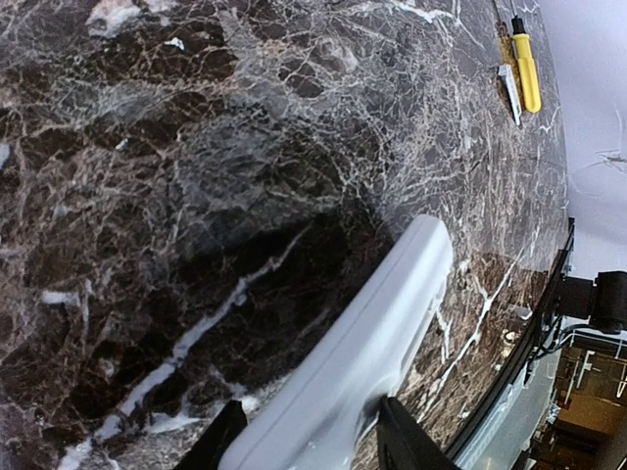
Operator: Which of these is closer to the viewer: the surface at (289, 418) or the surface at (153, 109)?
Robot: The surface at (289, 418)
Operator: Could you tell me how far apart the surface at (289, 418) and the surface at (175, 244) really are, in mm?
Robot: 59 mm
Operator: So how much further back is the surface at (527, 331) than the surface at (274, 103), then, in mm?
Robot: 245 mm
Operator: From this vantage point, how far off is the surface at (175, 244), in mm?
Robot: 94 mm
